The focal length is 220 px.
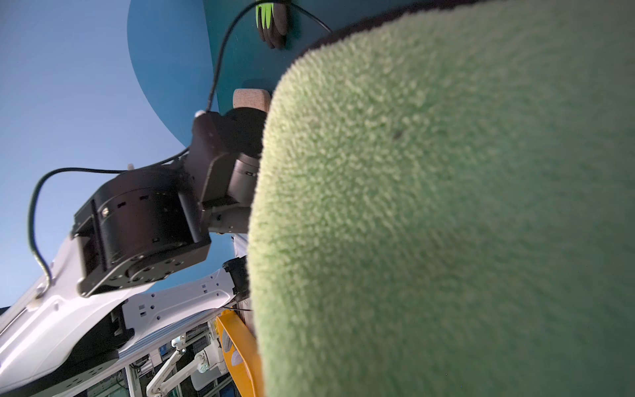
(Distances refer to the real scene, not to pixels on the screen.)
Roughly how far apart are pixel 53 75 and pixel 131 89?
0.148m

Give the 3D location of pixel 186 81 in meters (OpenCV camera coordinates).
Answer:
(-0.426, -0.338, 0.729)

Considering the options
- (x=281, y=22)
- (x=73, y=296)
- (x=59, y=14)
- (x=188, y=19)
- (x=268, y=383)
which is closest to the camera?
(x=268, y=383)

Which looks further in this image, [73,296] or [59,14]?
[59,14]

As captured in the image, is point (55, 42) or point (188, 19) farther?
point (188, 19)

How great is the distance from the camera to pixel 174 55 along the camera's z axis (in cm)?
70.0

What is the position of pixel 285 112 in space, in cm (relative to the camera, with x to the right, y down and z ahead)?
(-0.8, -2.0, 6.0)

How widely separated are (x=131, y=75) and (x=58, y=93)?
0.539ft

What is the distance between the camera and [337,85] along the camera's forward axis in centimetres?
5.5

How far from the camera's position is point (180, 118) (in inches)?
28.93

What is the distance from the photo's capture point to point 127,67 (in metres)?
0.635

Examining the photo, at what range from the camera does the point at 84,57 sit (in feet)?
1.890

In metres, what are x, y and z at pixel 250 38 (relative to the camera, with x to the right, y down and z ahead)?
(-0.158, -0.340, 0.528)

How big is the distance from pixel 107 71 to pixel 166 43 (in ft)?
0.582

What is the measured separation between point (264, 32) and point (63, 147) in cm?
59.8

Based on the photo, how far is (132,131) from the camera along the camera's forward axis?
2.172 ft

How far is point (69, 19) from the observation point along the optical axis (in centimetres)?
54.9

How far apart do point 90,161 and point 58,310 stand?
0.603 meters

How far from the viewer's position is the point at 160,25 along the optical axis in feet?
2.195

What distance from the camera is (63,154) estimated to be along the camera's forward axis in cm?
57.6

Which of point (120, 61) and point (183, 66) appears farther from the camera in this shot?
point (183, 66)

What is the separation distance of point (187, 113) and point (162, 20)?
0.827ft

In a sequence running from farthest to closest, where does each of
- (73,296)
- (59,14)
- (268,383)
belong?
(59,14) > (73,296) > (268,383)
